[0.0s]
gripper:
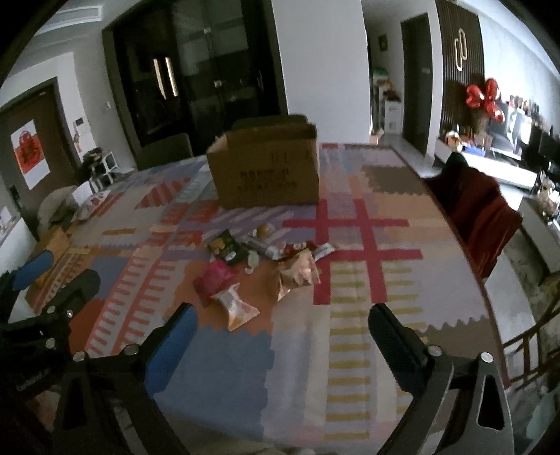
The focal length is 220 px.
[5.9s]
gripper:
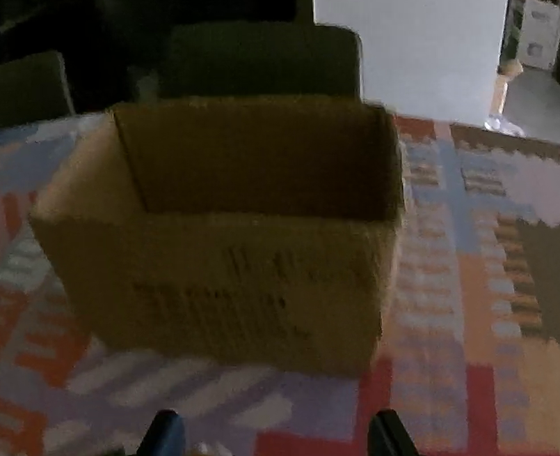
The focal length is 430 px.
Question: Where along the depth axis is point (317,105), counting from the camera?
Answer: about 31.8 cm

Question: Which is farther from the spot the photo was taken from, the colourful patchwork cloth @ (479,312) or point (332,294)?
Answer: the colourful patchwork cloth @ (479,312)

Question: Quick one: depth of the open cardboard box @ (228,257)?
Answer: about 23.4 cm

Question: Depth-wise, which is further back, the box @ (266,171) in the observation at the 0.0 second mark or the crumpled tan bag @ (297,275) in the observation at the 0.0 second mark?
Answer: the box

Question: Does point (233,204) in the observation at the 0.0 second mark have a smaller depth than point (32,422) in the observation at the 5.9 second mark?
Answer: no

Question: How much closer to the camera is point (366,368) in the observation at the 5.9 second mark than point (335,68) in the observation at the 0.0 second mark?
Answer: 78.8 cm

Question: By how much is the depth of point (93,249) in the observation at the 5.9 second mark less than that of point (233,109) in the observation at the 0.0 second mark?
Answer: 120.8 cm

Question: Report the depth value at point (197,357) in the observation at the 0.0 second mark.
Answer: about 25.3 cm

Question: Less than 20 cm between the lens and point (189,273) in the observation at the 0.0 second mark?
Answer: no

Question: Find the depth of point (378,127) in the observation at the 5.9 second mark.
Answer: about 31.7 cm

